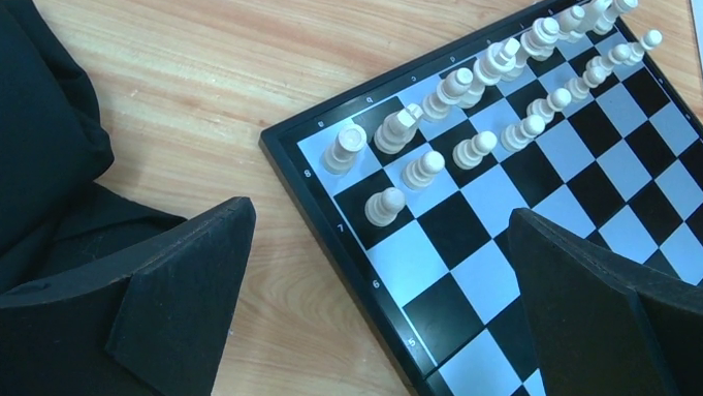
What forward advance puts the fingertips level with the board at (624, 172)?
Approx. 95 millimeters.
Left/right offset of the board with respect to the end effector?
Right by 152 millimeters.
